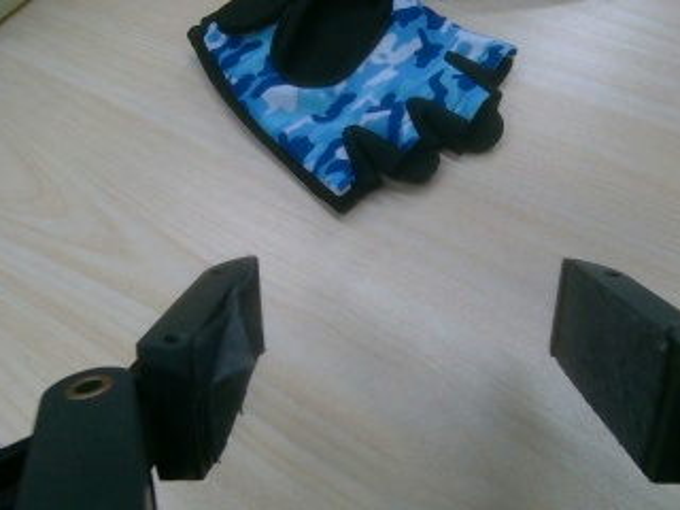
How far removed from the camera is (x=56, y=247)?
0.529 feet

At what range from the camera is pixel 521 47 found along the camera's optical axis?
7.03 inches

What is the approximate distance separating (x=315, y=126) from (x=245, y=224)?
0.134 ft

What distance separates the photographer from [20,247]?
16.3 cm

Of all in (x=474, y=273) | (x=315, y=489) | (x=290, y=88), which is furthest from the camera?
(x=290, y=88)

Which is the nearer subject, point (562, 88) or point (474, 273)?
point (474, 273)

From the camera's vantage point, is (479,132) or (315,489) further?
(479,132)

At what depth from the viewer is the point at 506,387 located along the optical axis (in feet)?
0.395

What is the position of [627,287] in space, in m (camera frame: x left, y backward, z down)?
(-0.050, -0.077, 0.006)

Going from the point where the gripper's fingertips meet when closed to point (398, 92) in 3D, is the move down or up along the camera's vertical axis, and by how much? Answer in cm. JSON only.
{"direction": "up", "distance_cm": 6.3}

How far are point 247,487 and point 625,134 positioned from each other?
162 mm

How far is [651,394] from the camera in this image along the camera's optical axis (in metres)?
0.066

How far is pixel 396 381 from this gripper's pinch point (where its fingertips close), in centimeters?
3.1

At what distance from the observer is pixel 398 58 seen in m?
0.168

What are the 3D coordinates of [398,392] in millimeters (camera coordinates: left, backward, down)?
(-16, -124, 37)

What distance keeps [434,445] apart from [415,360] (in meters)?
0.022

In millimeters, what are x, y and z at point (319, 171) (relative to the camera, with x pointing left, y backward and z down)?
(6, -150, -27)

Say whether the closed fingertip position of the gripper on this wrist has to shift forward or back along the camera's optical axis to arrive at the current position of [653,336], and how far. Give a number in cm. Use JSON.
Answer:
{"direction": "back", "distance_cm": 4.6}

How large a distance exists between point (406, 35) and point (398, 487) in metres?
0.151

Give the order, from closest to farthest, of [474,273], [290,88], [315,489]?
[315,489] < [474,273] < [290,88]

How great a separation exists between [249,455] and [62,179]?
0.410ft

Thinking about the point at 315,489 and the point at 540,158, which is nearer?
the point at 315,489

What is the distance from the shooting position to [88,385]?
0.211 feet

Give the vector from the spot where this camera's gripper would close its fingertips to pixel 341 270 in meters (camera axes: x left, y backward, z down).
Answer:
(0.014, -0.031, -0.002)

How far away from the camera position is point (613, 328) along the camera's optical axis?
0.075 m

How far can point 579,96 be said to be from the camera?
0.164 m

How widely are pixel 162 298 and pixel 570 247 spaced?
12.7 centimetres
